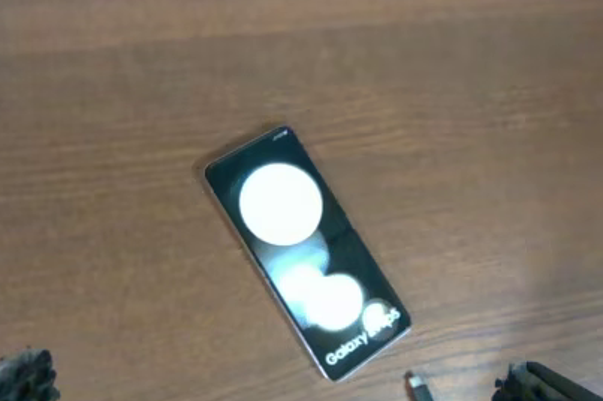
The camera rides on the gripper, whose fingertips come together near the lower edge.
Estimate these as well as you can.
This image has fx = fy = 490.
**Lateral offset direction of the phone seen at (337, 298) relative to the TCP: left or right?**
right

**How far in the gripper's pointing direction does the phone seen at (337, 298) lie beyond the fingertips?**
approx. 19 cm

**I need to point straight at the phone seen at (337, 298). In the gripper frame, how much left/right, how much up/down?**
right by 3 cm, down by 12 cm

